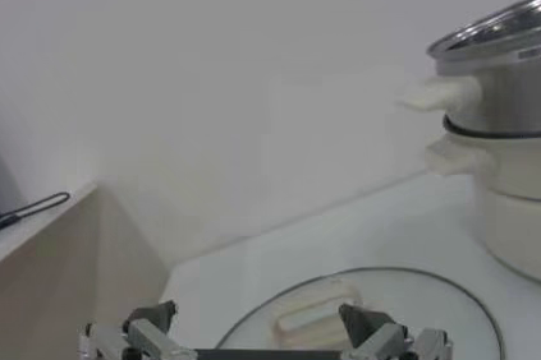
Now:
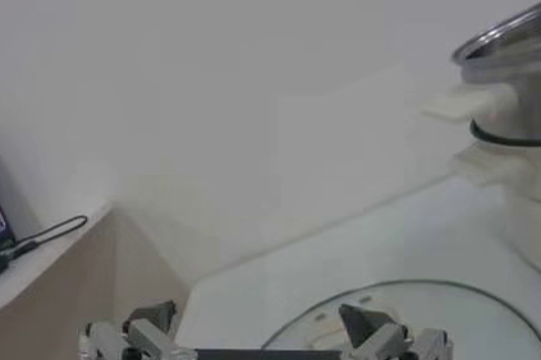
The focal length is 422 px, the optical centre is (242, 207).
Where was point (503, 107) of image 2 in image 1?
[468, 99]
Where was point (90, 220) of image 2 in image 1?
[72, 197]
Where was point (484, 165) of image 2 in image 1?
[451, 155]
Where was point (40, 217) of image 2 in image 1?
[23, 192]
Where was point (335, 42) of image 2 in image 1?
[323, 32]
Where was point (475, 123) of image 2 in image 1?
[447, 116]
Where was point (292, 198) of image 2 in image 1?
[274, 185]
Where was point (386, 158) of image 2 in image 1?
[368, 150]
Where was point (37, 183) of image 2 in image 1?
[22, 158]
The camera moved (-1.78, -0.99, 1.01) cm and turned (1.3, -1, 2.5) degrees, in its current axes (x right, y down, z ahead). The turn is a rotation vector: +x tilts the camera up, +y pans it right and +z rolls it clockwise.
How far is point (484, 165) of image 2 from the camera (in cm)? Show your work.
Match in image 1: (451, 155)
Lens distortion: small
Corrected for the turn = (451, 155) rotated by (-1.3, 1, -2.5) degrees = (457, 155)
Disparity in x = 457 − 484 = -27 px
Pixels from centre = 457 − 242 = 215 px
Depth = (focal length × move right − pixels from centre × move ahead) / disparity = (422 × (-1.78) − 215 × 1.01) / (-27) = (-751.16 − 217.15) / (-27) = -968.31 / (-27) = 35.9 cm
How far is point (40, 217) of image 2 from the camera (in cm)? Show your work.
Match in image 1: (23, 192)
Lens distortion: small
Corrected for the turn = (23, 192) rotated by (-1.3, 1, -2.5) degrees = (32, 211)
Disparity in x = 32 − 40 = -8 px, too small to triangulate
Estimated depth ≈ 77.5 cm
